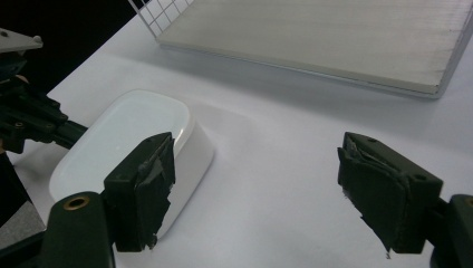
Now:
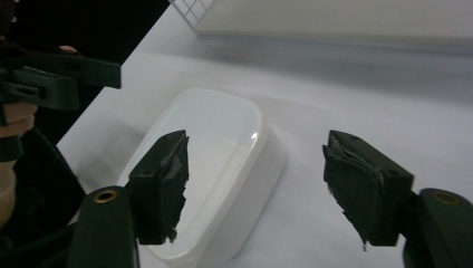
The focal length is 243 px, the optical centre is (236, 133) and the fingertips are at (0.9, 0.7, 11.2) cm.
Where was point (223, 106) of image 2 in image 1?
[163, 107]
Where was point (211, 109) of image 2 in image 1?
[152, 109]
